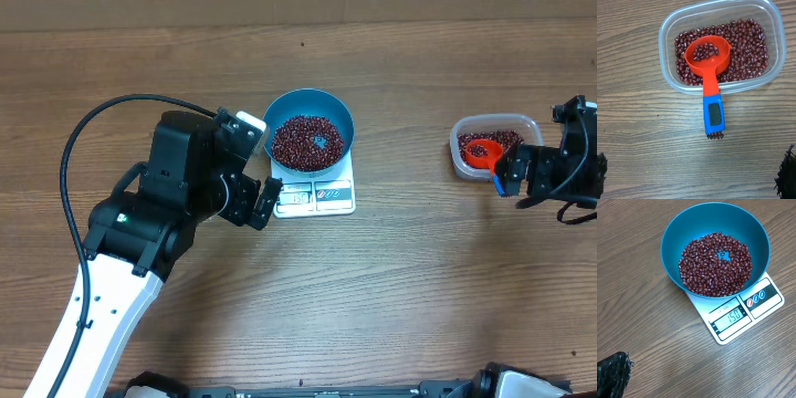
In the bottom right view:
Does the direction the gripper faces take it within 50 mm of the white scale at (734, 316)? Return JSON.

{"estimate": false}

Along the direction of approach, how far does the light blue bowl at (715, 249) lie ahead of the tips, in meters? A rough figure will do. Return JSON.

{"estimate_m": 0.27}

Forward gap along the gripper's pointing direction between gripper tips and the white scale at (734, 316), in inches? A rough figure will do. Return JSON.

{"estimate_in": 8}

